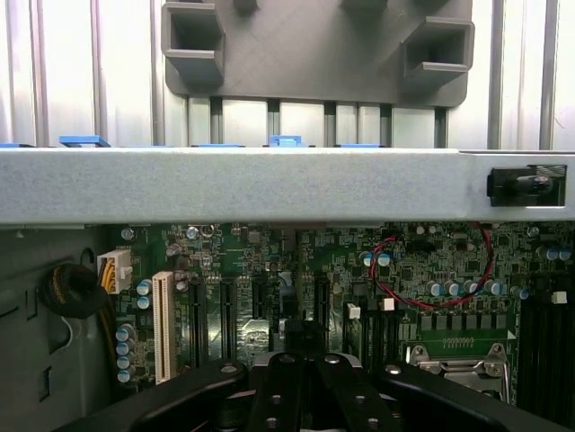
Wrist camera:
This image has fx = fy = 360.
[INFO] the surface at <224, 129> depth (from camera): 24.8 centimeters
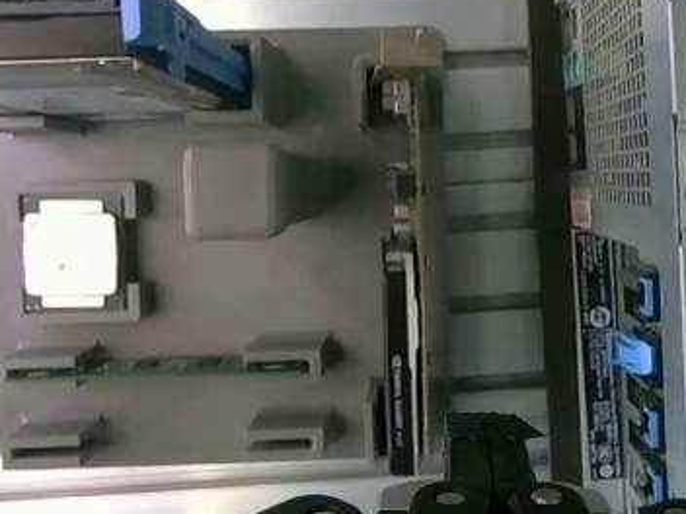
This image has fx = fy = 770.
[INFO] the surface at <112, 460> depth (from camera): 39.6 centimeters
